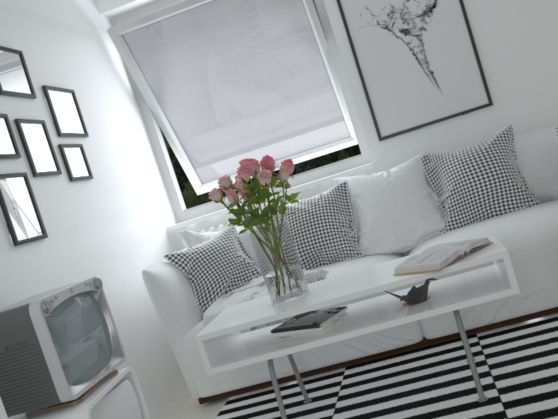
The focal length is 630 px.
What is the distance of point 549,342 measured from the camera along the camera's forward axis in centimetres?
258

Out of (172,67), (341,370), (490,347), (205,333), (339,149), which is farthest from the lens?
(339,149)

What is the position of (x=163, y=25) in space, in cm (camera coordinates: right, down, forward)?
(-74, -118, 409)

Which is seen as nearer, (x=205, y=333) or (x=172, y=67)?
(x=205, y=333)

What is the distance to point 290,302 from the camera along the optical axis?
98.2 inches

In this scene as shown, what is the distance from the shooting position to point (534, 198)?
10.7 feet

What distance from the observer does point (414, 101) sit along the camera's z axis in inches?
153

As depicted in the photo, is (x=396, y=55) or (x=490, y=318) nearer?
(x=490, y=318)

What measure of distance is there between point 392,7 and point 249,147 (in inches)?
55.5

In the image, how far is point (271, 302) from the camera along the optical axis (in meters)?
2.63

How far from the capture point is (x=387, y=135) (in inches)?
155

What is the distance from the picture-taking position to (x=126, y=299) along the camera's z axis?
3425mm

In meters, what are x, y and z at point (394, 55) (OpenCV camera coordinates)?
(0.71, -0.95, 3.88)

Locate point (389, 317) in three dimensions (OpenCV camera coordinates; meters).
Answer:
(0.41, 0.40, 2.33)

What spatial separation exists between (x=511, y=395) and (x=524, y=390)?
0.06 m

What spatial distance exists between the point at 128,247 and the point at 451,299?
2.00 m

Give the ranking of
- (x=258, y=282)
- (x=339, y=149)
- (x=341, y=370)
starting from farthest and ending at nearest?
(x=339, y=149) > (x=258, y=282) > (x=341, y=370)

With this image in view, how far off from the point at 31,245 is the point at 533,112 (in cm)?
288

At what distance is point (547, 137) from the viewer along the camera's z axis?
3313mm

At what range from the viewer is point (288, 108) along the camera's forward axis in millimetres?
4397

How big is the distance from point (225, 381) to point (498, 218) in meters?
1.61

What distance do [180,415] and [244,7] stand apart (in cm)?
247

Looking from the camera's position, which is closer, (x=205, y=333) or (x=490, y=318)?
(x=205, y=333)
